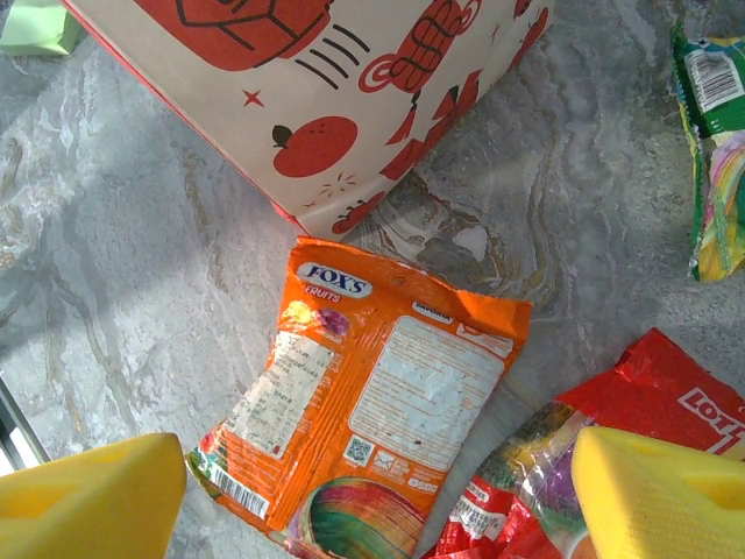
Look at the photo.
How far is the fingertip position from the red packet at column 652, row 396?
Around 14.6 cm
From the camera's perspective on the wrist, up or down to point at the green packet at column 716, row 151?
Up
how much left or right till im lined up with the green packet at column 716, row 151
Right 15.9 cm
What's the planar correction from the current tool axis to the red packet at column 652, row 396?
Right 11.3 cm; down 5.0 cm
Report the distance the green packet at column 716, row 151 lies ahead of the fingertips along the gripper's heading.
Around 14.5 cm
